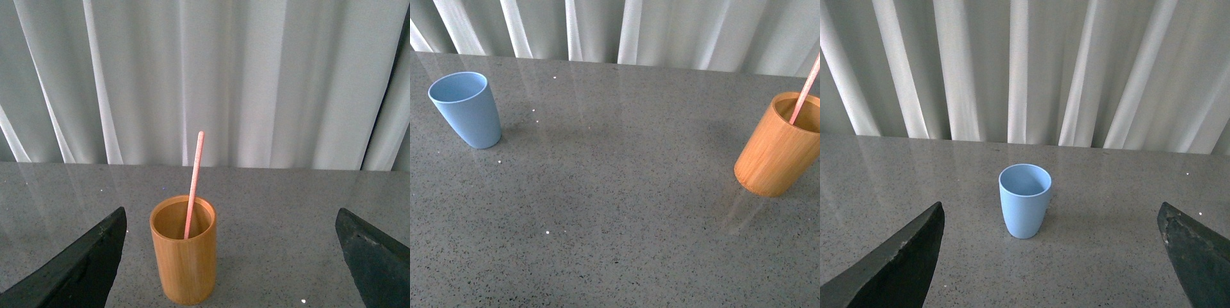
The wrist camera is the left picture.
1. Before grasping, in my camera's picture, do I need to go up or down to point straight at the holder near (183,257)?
down
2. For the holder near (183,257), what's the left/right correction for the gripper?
left 3.3 centimeters
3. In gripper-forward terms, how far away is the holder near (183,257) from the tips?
12.2 centimeters
